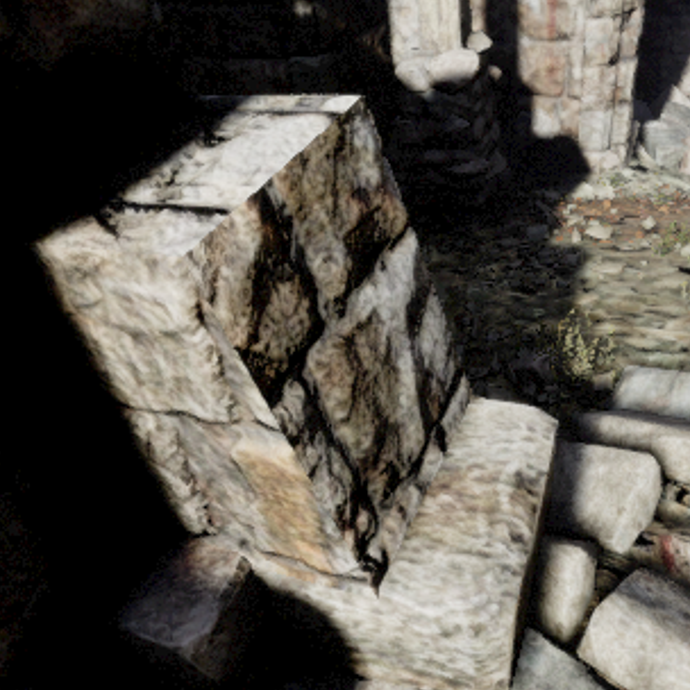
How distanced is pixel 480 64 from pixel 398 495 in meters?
3.93

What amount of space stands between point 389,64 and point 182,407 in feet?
19.2

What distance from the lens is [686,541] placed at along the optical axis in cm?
241

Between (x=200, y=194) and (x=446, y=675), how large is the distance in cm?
135

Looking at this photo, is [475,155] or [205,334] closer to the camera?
[205,334]

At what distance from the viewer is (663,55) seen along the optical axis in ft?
28.2

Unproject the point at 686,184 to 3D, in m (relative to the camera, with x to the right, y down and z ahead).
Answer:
(2.86, -1.32, 6.29)

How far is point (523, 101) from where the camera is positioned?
6382mm

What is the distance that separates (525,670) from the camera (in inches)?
79.2

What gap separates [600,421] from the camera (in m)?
2.94

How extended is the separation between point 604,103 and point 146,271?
550 cm

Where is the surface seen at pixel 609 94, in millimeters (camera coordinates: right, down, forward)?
(2085, -1962, 5976)

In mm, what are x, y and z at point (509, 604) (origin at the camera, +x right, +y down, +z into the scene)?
(403, 645, 1759)

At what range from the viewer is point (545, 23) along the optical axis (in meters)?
5.94

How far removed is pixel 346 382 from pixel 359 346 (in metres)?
0.11

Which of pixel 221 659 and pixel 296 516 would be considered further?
pixel 221 659

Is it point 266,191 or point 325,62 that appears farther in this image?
point 325,62

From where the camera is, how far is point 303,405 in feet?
5.22

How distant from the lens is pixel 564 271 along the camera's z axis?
4.66 metres

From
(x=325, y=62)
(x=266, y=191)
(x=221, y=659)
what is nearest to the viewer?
(x=266, y=191)

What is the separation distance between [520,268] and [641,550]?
2.60m

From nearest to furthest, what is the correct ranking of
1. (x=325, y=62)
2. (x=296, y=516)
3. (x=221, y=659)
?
1. (x=296, y=516)
2. (x=221, y=659)
3. (x=325, y=62)

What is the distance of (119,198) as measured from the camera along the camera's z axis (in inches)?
61.6
